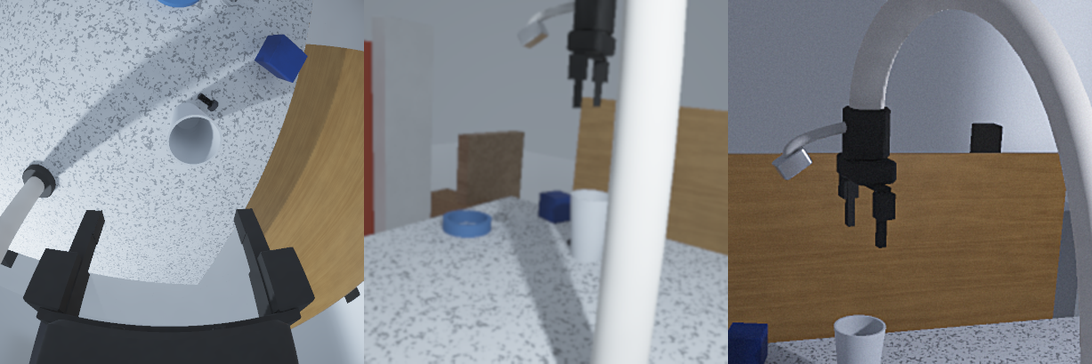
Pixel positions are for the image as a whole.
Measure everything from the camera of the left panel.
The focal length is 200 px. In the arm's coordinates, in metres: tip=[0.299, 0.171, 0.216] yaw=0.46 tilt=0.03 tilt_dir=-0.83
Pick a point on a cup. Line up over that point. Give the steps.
Cup: at (192, 136)
Going straight down, the gripper lands at: (166, 108)
Error right in the picture ≈ 0.043 m
Error up in the picture ≈ -0.039 m
Picture right, in the arm's axes = (cos(yaw), sin(yaw)) = (cos(0.46), sin(0.46)) = (0.896, 0.444)
Picture up, in the arm's axes = (-sin(yaw), cos(yaw)) = (-0.444, 0.896)
Move = error right * picture right + error up * picture up = 0.043 * (0.896, 0.444) + (-0.039) * (-0.444, 0.896) = (0.056, -0.016) m
New position = tip + move = (0.299, 0.171) + (0.056, -0.016) = (0.355, 0.155) m
Length of the move = sqrt(0.056^2 + (-0.016)^2) = 0.058 m
Lined up before the move (within 0.02 m)? 0.058 >= 0.02, so no
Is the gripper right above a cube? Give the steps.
Cube: at (281, 57)
Going straight down, the gripper lands at: (166, 108)
Error right in the picture ≈ 0.177 m
Error up in the picture ≈ 0.107 m
Picture right, in the arm's axes = (cos(yaw), sin(yaw)) = (cos(0.46), sin(0.46)) = (0.896, 0.444)
Picture up, in the arm's axes = (-sin(yaw), cos(yaw)) = (-0.444, 0.896)
Move = error right * picture right + error up * picture up = 0.177 * (0.896, 0.444) + 0.107 * (-0.444, 0.896) = (0.111, 0.174) m
New position = tip + move = (0.299, 0.171) + (0.111, 0.174) = (0.410, 0.345) m
Length of the move = sqrt(0.111^2 + 0.174^2) = 0.206 m
Lined up (within 0.02 m)? 0.206 >= 0.02, so no
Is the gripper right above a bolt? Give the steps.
Bolt: at (208, 102)
Going straight down, the gripper lands at: (166, 108)
Error right in the picture ≈ 0.072 m
Error up in the picture ≈ 0.015 m
Picture right, in the arm's axes = (cos(yaw), sin(yaw)) = (cos(0.46), sin(0.46)) = (0.896, 0.444)
Picture up, in the arm's axes = (-sin(yaw), cos(yaw)) = (-0.444, 0.896)
Move = error right * picture right + error up * picture up = 0.072 * (0.896, 0.444) + 0.015 * (-0.444, 0.896) = (0.058, 0.045) m
New position = tip + move = (0.299, 0.171) + (0.058, 0.045) = (0.357, 0.216) m
Length of the move = sqrt(0.058^2 + 0.045^2) = 0.073 m
Lined up (within 0.02 m)? 0.073 >= 0.02, so no
